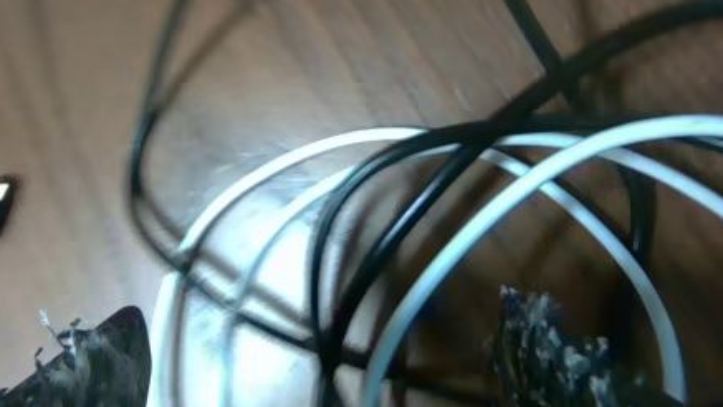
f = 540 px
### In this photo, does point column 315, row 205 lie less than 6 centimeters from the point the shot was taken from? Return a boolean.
false

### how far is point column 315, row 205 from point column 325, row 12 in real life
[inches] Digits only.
1.9

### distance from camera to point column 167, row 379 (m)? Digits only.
0.148

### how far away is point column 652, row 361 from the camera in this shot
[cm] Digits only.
11.5

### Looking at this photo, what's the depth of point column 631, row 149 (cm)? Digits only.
11.3

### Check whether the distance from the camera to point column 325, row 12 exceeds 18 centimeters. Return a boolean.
false

